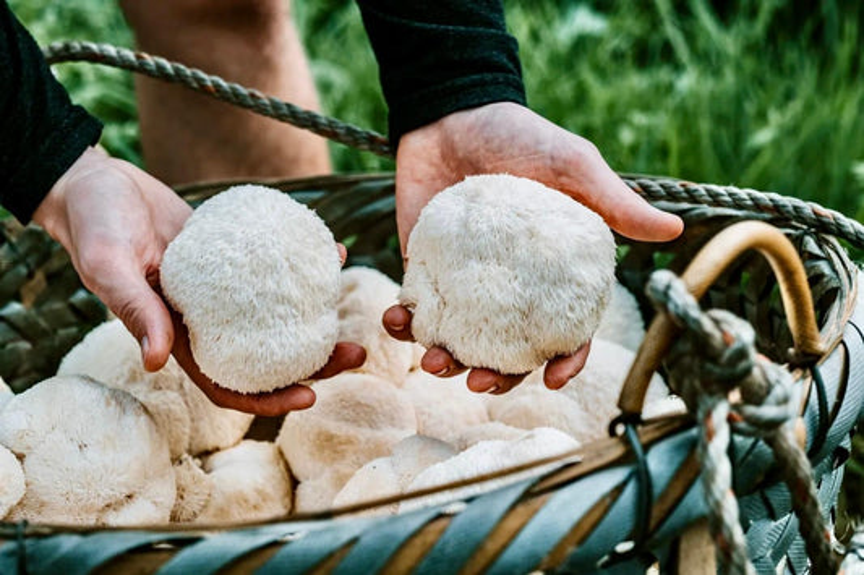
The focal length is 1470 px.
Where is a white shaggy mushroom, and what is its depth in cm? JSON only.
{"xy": [506, 272], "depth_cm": 82.7}
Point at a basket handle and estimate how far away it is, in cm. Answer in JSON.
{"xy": [701, 285], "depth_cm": 67.9}
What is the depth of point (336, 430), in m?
0.92
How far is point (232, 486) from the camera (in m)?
0.91
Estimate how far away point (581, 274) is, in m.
0.82
